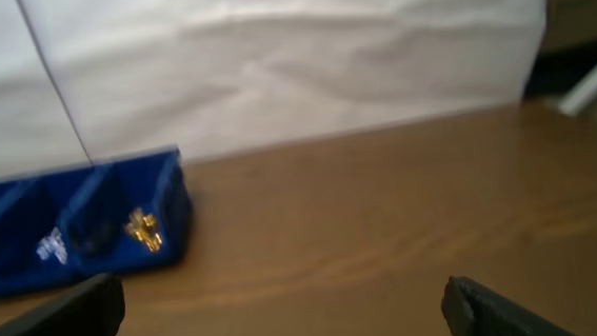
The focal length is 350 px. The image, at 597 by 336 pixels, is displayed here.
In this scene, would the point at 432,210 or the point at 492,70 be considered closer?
the point at 432,210

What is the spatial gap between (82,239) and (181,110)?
27.0 cm

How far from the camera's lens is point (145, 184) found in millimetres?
472

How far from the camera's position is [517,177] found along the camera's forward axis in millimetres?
442

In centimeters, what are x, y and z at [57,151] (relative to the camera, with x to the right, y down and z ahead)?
(-39.9, -2.8, 55.3)

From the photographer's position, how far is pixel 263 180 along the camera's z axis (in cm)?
51.5

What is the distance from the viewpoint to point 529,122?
22.56 inches

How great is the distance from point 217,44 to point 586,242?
0.509 m

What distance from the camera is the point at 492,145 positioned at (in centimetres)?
52.1

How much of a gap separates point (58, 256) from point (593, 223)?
0.560 m

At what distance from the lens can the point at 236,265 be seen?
1.188 feet

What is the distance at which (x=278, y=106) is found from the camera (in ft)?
1.914

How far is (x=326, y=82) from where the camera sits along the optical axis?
580 mm

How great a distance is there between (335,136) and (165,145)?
29.6cm

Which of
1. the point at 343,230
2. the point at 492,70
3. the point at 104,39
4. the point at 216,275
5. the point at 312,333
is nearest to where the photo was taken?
the point at 312,333

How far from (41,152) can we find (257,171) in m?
0.360

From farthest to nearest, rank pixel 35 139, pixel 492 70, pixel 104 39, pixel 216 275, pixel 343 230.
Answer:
pixel 492 70
pixel 35 139
pixel 104 39
pixel 343 230
pixel 216 275

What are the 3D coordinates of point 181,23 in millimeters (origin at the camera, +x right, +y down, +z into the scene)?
(-172, -212, 501)

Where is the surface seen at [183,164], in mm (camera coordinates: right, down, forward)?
(-202, -5, 601)

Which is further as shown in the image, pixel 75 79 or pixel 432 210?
pixel 75 79

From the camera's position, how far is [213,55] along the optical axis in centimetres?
52.7

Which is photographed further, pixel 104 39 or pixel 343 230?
pixel 104 39

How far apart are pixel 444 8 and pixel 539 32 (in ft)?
0.611
